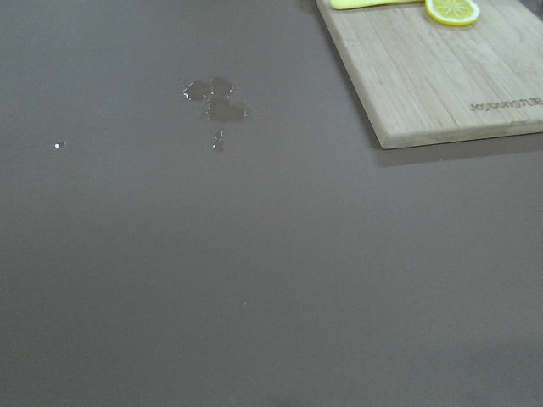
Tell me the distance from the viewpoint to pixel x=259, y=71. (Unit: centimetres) approx. 41.3 centimetres
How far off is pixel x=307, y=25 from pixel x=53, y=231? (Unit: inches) approx. 14.2 inches
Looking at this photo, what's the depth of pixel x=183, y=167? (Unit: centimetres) approx. 32.7 centimetres
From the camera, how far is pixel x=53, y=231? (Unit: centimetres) approx. 28.8 centimetres
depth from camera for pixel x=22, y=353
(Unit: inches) approx. 9.2 inches
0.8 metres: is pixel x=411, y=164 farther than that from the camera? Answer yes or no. no
